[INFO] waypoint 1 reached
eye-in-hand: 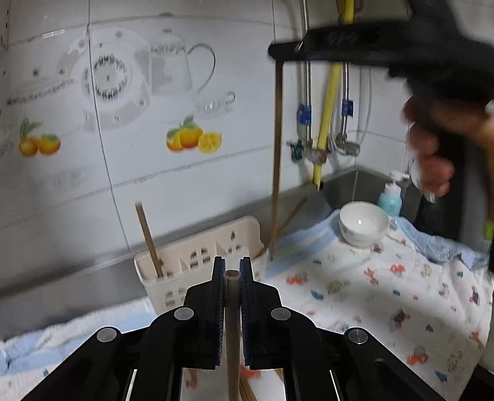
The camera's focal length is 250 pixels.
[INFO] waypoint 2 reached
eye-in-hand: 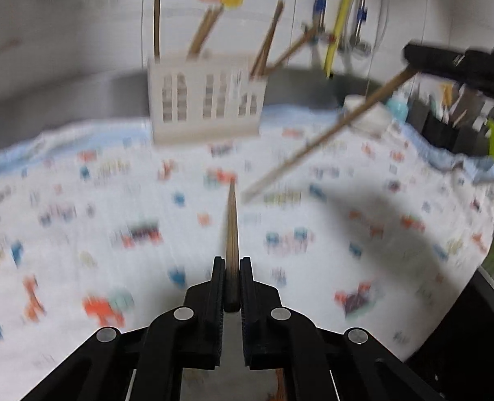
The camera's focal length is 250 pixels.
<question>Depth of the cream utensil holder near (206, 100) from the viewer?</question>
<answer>35.8 centimeters.</answer>
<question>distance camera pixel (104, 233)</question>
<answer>23.0 centimeters.</answer>
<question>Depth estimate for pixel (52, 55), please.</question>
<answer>28.6 centimeters.</answer>
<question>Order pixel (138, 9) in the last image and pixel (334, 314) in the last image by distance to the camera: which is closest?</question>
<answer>Pixel (334, 314) in the last image.</answer>
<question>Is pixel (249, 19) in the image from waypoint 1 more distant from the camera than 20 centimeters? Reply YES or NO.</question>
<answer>YES.</answer>
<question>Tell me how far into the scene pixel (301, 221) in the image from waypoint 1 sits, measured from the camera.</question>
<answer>61.3 centimeters.</answer>
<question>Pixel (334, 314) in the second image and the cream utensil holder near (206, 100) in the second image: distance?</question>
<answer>33.1 centimeters.</answer>
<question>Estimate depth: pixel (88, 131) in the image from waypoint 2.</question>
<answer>36.7 centimeters.</answer>
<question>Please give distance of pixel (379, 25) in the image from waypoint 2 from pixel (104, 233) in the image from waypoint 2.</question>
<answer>85.8 centimeters.</answer>
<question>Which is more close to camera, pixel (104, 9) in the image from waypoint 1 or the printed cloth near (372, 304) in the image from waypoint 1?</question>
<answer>Pixel (104, 9) in the image from waypoint 1.</answer>
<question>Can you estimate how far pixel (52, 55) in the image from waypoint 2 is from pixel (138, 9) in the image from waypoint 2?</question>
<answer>17.9 centimeters.</answer>
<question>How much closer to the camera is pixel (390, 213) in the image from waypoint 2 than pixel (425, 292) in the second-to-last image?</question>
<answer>8.4 centimeters.</answer>
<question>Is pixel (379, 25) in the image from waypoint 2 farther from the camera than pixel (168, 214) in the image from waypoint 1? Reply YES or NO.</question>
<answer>YES.</answer>
